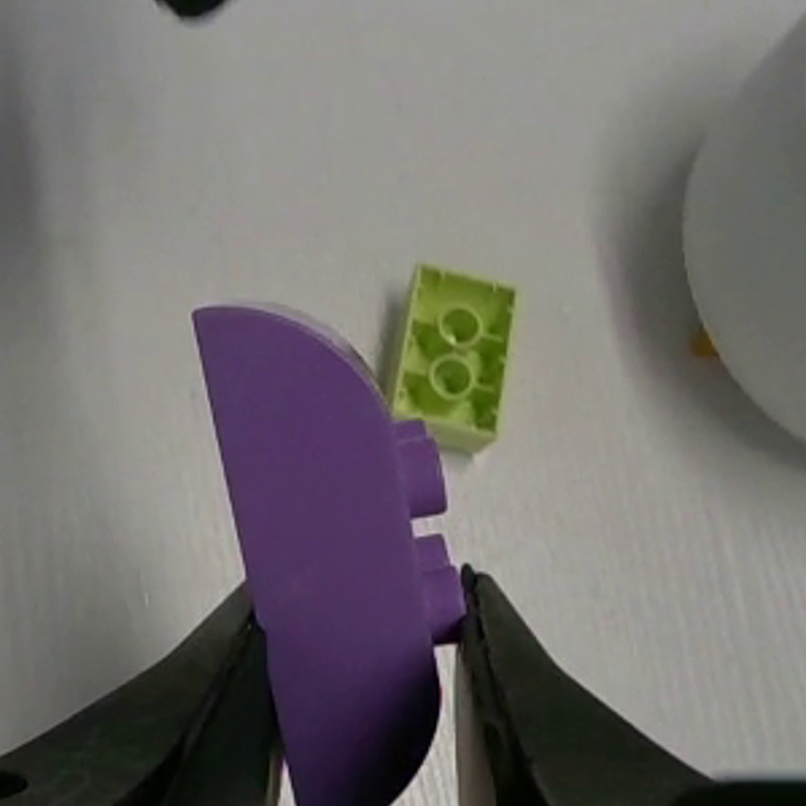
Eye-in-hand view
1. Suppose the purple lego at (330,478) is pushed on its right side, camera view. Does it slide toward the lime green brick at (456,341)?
No
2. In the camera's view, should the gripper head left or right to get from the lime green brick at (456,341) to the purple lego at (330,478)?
Left
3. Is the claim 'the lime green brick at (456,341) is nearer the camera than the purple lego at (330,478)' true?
No
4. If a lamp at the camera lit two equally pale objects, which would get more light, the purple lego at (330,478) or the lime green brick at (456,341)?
The purple lego
